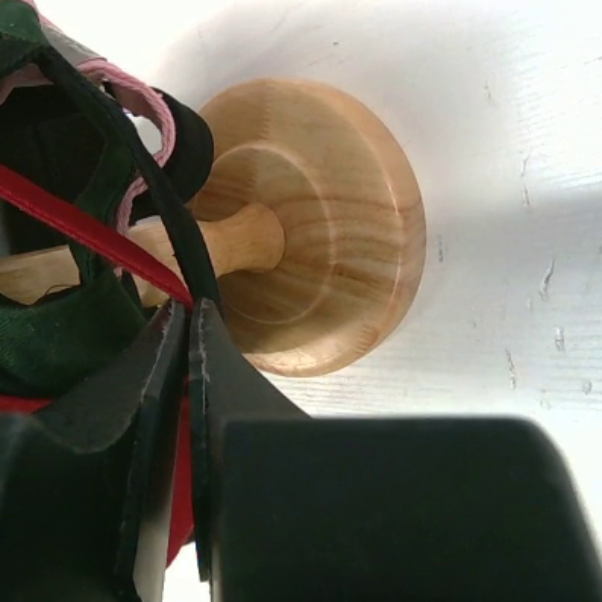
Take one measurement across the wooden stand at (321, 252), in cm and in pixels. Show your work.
Physical span ≈ 14.2 cm
Edge pixels: (270, 79), (353, 360)
Span in the image = sqrt((353 - 270)^2 + (360 - 79)^2) = 293 px
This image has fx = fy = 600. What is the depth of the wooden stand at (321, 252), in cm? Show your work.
Depth = focal length * physical span / span in the image = 600 * 14.2 / 293 = 29.1 cm
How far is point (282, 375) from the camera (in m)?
0.316
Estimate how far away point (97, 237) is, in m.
0.146
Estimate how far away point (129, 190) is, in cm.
17.3
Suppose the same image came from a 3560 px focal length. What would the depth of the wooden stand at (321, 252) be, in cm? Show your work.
Depth = focal length * physical span / span in the image = 3560 * 14.2 / 293 = 172.5 cm
